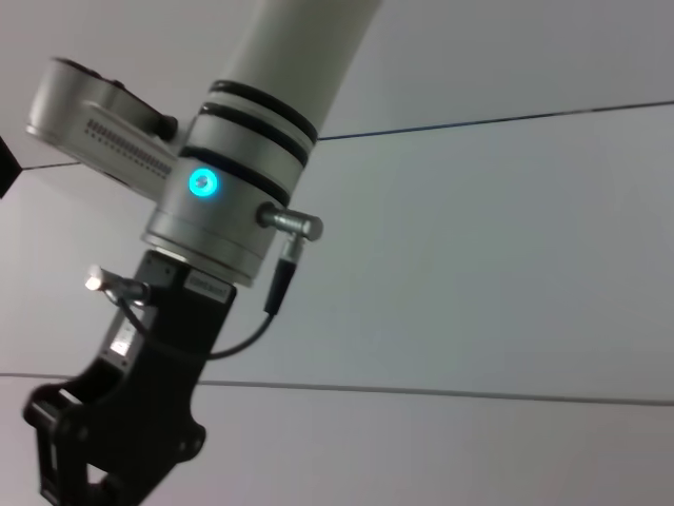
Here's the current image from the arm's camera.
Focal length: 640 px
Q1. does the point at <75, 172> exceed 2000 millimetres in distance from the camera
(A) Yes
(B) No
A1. (B) No

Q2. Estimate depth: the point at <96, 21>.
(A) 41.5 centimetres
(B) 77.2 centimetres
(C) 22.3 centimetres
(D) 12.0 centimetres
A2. (B) 77.2 centimetres

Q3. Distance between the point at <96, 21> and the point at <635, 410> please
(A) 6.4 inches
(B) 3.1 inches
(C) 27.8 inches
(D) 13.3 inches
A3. (C) 27.8 inches

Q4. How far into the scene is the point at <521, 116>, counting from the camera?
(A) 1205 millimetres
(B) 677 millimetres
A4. (B) 677 millimetres

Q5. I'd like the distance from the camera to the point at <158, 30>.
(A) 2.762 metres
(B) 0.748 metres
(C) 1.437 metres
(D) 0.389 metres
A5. (B) 0.748 metres

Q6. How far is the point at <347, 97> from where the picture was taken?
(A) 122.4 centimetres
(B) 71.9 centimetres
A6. (B) 71.9 centimetres

